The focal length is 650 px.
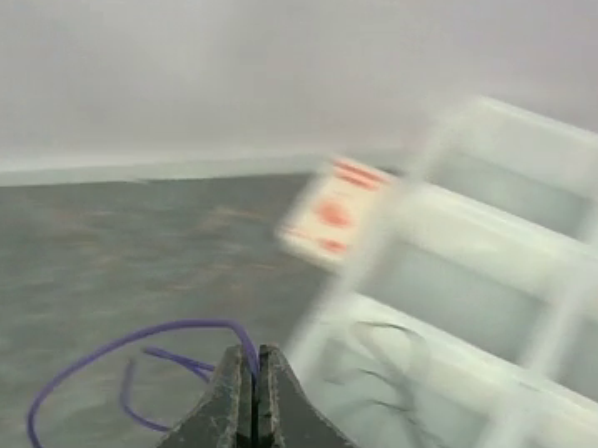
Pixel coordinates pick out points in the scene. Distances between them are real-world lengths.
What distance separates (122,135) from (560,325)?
467 millimetres

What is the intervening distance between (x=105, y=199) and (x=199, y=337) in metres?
0.201

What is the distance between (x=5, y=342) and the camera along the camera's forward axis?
0.608 metres

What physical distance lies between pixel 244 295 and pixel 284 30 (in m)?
0.240

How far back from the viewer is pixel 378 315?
50.3 centimetres

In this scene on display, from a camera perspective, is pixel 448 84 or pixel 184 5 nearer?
pixel 184 5

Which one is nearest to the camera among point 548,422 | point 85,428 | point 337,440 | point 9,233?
point 337,440

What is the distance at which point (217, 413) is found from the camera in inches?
3.99

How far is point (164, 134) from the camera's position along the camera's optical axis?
0.692m

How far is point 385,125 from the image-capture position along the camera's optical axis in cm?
68.1

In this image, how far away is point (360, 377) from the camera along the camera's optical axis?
550 mm

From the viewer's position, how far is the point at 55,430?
0.555 metres

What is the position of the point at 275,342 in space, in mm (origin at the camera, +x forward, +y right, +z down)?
(582, -21, 107)

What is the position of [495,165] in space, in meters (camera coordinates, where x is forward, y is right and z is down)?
(0.655, 0.191, -0.056)

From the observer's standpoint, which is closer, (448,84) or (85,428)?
(85,428)

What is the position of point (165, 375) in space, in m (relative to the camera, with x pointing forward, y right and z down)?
(0.575, -0.121, 0.137)

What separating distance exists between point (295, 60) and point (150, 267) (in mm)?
241

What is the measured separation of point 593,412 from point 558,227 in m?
0.208

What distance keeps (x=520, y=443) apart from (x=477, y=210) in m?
0.194

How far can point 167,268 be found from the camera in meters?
0.638

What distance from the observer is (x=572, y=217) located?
612 millimetres

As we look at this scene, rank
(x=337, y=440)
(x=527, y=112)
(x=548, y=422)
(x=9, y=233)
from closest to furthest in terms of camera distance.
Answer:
(x=337, y=440) → (x=548, y=422) → (x=527, y=112) → (x=9, y=233)

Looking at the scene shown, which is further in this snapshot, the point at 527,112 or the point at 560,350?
the point at 527,112
